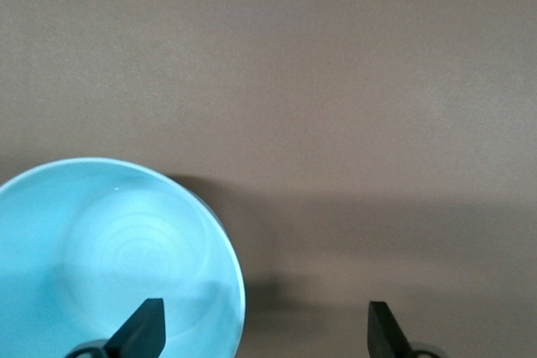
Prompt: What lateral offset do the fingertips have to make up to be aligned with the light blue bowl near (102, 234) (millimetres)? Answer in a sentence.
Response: The lateral shift required before the jaws line up with the light blue bowl near (102, 234) is 89 millimeters left.

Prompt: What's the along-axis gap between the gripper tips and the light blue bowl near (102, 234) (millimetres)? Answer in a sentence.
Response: The light blue bowl near (102, 234) lies ahead of the gripper tips, along the gripper axis, by 24 millimeters.

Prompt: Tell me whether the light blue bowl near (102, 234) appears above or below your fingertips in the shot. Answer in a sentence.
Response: The light blue bowl near (102, 234) appears above the fingertips in the shot.

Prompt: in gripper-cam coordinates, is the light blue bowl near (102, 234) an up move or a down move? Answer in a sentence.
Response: Per the wrist feed, pointing the jaws at the light blue bowl near (102, 234) needs a move up.

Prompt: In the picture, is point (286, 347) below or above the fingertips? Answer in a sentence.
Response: In the picture, point (286, 347) is below the fingertips.

